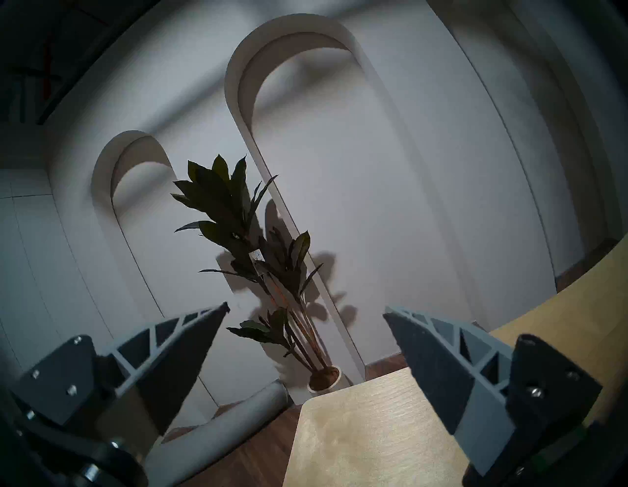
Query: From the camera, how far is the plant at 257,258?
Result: Approx. 1.21 m
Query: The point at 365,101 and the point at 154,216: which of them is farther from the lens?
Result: The point at 154,216
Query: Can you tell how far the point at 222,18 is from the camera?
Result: Approx. 1.22 m
